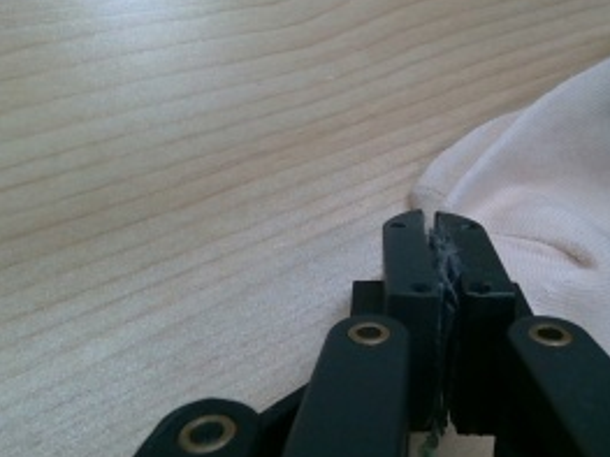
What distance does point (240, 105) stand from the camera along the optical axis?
13.0 cm

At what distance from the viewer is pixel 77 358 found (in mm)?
94

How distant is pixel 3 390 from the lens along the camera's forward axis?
0.296ft

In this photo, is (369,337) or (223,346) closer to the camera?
(369,337)

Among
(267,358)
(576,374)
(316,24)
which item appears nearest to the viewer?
(576,374)

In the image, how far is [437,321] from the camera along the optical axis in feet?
0.242

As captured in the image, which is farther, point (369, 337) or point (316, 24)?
point (316, 24)

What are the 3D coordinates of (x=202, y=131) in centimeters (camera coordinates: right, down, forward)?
(-2.3, -2.3, 12.4)

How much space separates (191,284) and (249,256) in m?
0.013

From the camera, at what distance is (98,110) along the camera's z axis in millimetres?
122

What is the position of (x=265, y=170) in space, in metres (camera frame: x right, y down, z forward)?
(-0.009, -0.013, 0.121)

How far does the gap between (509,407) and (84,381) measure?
7.1 cm

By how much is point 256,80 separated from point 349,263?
0.184ft

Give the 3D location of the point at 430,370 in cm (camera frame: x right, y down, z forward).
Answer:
(1.9, 2.2, 7.4)

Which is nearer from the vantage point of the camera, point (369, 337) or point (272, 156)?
point (369, 337)

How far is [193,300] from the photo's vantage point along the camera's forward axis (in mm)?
102

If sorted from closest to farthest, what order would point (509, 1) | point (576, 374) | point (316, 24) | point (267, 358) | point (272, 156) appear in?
point (576, 374), point (267, 358), point (272, 156), point (316, 24), point (509, 1)

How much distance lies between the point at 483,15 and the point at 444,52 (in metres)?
0.028

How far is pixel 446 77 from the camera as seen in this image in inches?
5.78

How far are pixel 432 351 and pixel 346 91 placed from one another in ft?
0.279

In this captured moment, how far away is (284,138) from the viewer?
126 mm

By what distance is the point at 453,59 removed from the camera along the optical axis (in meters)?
0.152

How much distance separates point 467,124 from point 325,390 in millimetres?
103
